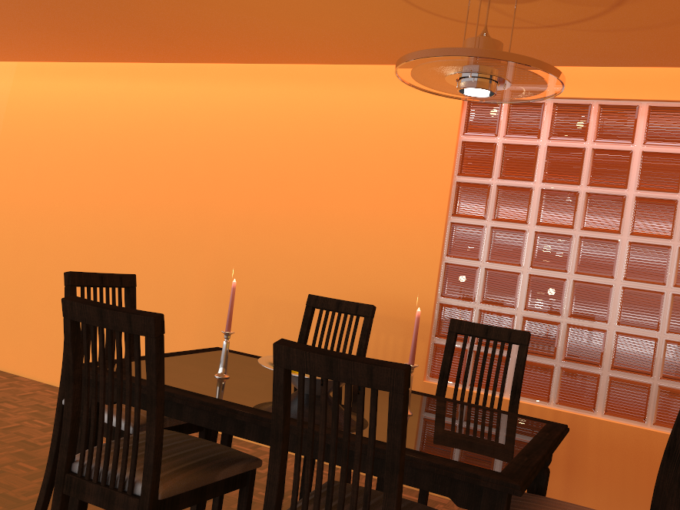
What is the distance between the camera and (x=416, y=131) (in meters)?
3.00

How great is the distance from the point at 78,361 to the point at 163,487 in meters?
0.36

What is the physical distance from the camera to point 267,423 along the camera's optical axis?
1.59 meters

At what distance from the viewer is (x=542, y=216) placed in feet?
9.07

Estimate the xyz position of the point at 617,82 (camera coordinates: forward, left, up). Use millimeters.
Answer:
(2645, -1083, 673)

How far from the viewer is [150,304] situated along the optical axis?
3.62m

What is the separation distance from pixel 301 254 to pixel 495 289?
94 centimetres

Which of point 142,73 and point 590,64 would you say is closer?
point 590,64

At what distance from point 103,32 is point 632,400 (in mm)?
2517

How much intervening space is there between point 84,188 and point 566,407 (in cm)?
279

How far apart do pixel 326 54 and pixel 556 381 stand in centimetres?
157

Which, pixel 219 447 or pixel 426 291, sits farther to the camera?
pixel 426 291

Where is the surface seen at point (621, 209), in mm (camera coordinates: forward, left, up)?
(2627, -1097, 178)

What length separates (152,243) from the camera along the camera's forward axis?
3.63 m

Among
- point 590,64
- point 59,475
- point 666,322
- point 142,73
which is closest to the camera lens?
point 59,475

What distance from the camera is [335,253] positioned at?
3.15 meters

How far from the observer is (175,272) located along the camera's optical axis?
3554 mm

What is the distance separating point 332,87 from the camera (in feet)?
10.5

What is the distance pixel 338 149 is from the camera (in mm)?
3171

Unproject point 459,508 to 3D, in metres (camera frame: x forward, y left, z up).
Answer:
(2.76, -0.49, -1.04)

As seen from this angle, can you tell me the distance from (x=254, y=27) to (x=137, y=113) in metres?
1.55

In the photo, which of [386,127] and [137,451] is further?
[386,127]

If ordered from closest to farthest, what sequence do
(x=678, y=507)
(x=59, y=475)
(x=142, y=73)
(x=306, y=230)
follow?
1. (x=678, y=507)
2. (x=59, y=475)
3. (x=306, y=230)
4. (x=142, y=73)
